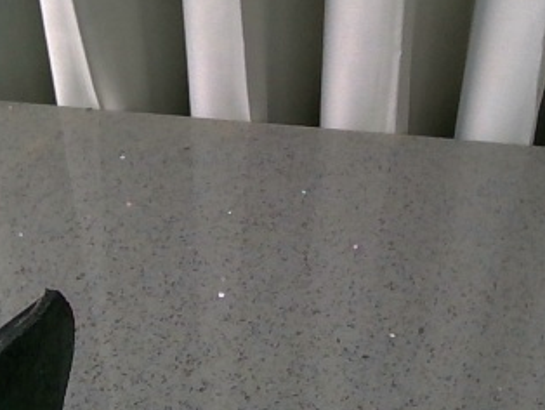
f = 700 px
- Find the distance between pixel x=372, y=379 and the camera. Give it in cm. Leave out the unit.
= 40.9
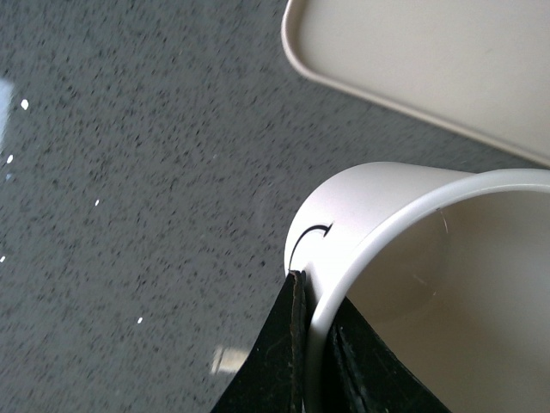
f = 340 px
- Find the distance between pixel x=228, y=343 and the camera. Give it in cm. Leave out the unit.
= 24.5
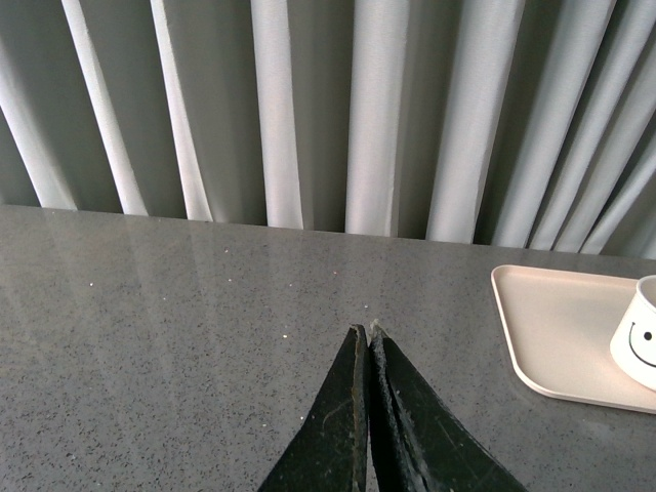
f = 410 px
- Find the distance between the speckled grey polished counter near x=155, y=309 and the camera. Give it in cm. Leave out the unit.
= 49.3
